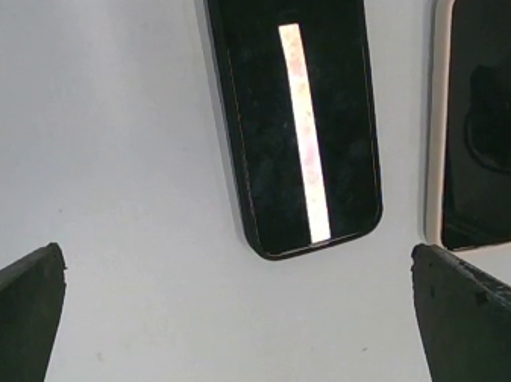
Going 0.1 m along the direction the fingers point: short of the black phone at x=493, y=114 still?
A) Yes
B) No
A
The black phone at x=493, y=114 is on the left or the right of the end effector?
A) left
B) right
B
